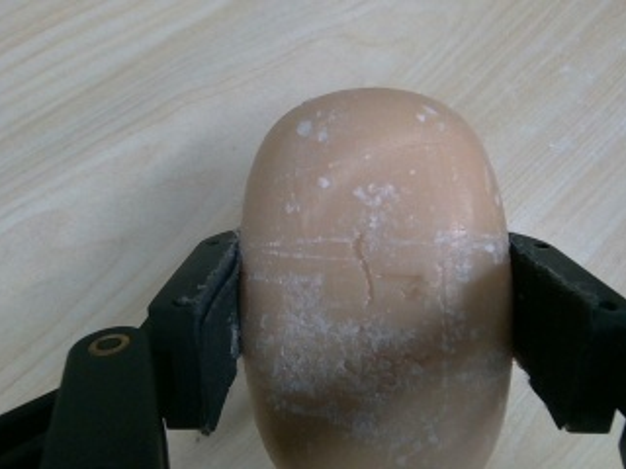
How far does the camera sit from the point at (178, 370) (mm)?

71

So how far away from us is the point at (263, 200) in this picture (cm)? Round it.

9

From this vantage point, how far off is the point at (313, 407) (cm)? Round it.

8

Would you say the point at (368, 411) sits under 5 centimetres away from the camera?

No.

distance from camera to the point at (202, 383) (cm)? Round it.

7

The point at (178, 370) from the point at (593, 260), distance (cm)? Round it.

19

